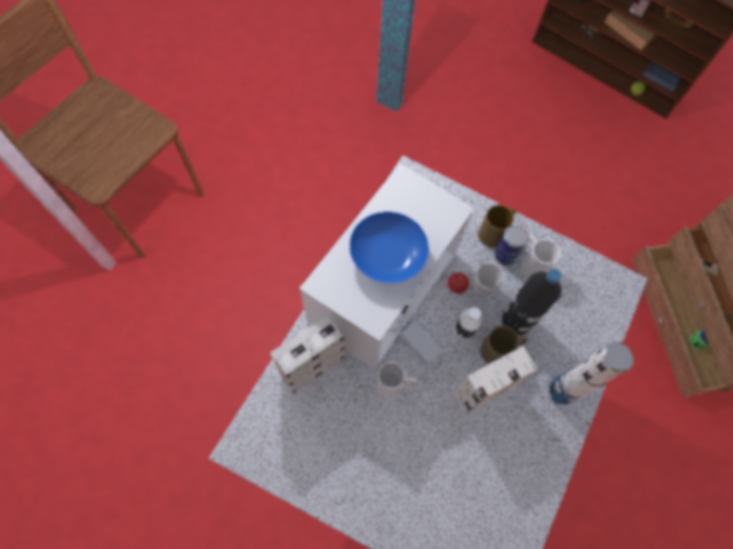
Depth-wise, which is further back, the mug at column 496, row 219 or the bottle at column 533, row 301? Answer in JSON.
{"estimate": "mug"}
Would you say the spot at column 427, row 194 lies more than 2 m from where the camera is? Answer in JSON.
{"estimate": false}
what is distance of the bowl at column 388, row 246 to the camera
In meters, please. Roughly is fine. Answer in JSON.
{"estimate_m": 1.3}
